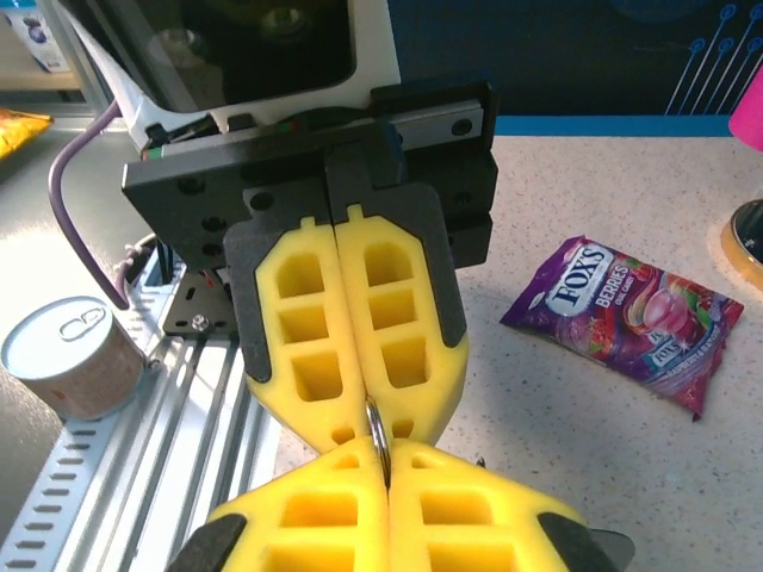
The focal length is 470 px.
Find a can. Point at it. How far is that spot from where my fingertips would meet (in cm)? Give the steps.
Where the fingertips would meet: pixel (390, 464), depth ≈ 9.3 cm
Can: pixel (66, 359), depth ≈ 31.8 cm
Ahead = object depth − fingertip depth = 31.8 − 9.3 = 22.5 cm
Right of the fingertips ≈ -21.9 cm
Down from the fingertips ≈ 1.3 cm
Straight-line distance = √(ahead² + right² + down²) = √(22.5² + (-21.9)² + 1.3²) = 31.4 cm
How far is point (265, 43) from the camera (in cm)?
8.5
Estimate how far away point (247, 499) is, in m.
0.07
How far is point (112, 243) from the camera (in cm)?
49.7
